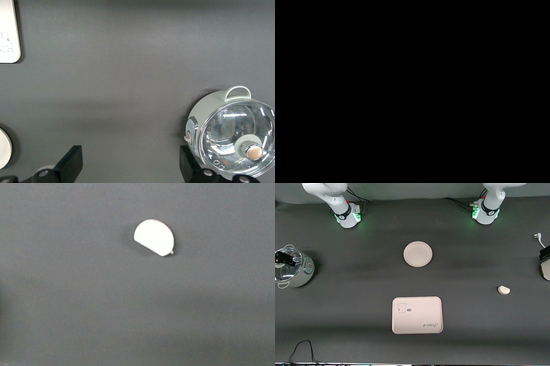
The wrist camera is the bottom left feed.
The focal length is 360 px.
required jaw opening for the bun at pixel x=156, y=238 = 63 millimeters
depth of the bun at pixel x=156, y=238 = 537 millimeters
